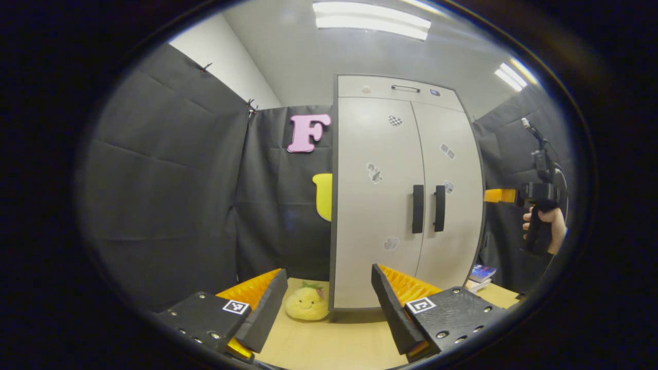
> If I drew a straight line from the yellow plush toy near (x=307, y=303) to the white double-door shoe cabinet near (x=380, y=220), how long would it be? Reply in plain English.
0.509 m
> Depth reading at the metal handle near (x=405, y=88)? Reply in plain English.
Close to 0.476 m.
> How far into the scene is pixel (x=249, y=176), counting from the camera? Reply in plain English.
Its depth is about 1.026 m.
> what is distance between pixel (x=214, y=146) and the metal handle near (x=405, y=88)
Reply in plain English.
1.059 m or so.
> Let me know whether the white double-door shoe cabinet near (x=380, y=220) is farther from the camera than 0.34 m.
Yes.
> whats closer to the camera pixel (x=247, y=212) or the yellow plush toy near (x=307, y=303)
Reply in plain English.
The yellow plush toy near (x=307, y=303) is nearer.
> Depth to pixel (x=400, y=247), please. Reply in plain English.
It's 0.428 m away.
